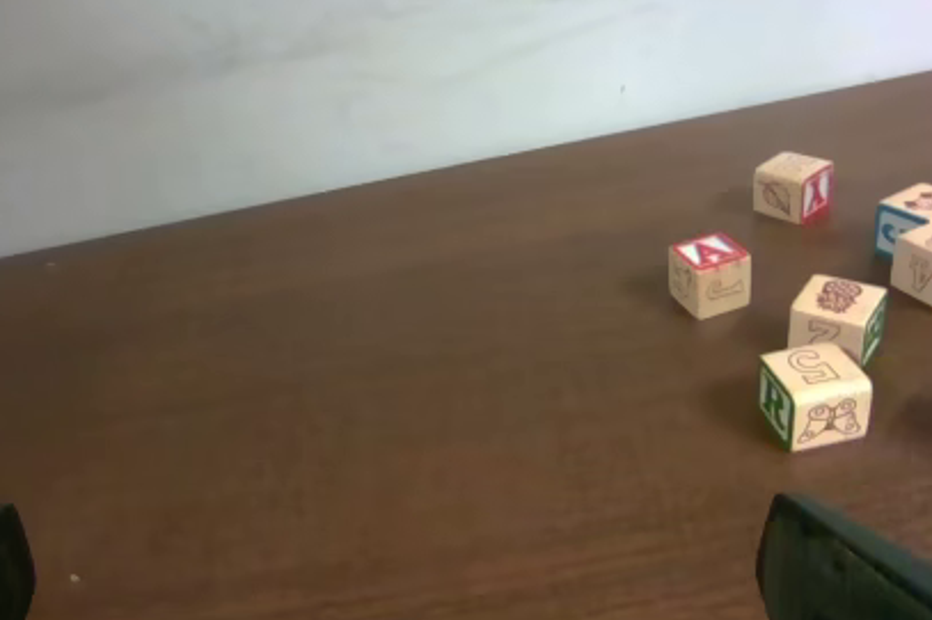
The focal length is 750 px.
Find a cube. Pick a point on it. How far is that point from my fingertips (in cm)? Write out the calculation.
Where the fingertips would meet: at (392, 539), depth ≈ 9.5 cm
Cube: at (814, 378), depth ≈ 29.2 cm
Ahead = object depth - fingertip depth = 29.2 - 9.5 = 19.7 cm
Right of the fingertips ≈ 16.4 cm
Down from the fingertips ≈ 0.7 cm
Straight-line distance = sqrt(ahead^2 + right^2 + down^2) = sqrt(19.7^2 + 16.4^2 + 0.7^2) = 25.6 cm
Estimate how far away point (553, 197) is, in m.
0.54
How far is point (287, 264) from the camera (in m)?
0.54
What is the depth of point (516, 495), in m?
0.32
